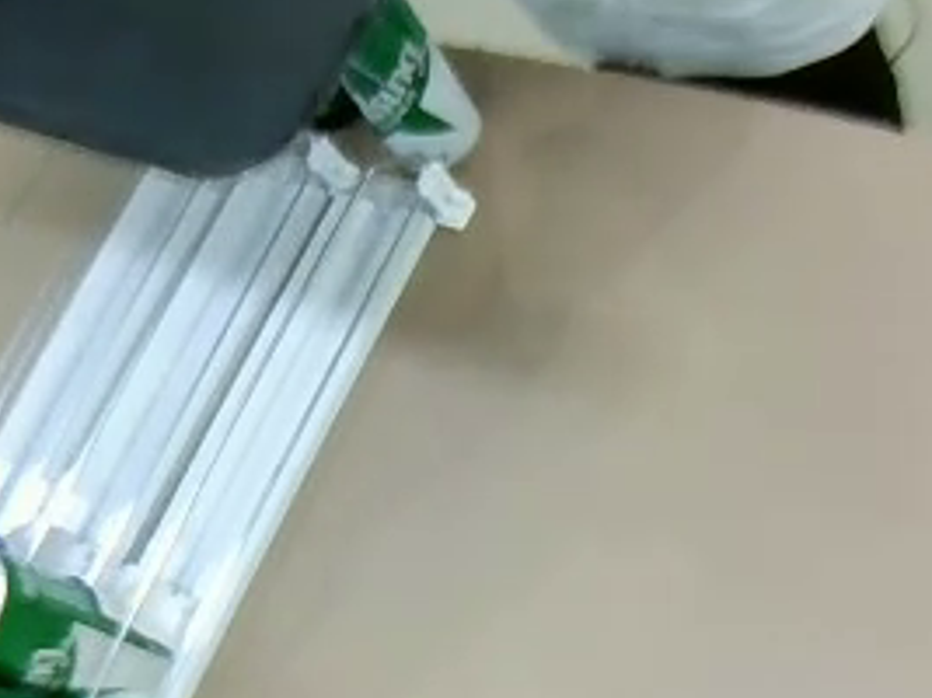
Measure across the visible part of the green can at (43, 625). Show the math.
Physical span ~ 5.2 cm
Opposite edges: (17, 686), (63, 580)
Apparent span = sqrt((63 - 17)**2 + (686 - 580)**2) = 116 px
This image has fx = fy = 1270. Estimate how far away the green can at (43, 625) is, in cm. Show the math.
Distance from the camera = focal length * physical span / apparent span = 1270 * 5.2 / 116 = 56.9 cm
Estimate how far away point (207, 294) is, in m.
0.713
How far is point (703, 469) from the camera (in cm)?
55.9
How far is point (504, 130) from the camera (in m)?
0.668
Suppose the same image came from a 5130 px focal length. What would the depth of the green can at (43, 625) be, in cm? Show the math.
Distance from the camera = focal length * physical span / apparent span = 5130 * 5.2 / 116 = 230.0 cm
